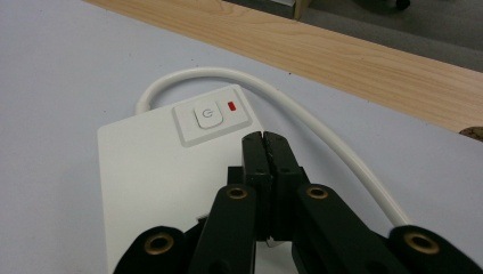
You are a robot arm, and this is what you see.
With the gripper opened to 0.03 meters, will the power button at column 206, row 111 fit between the fingers?
Yes.
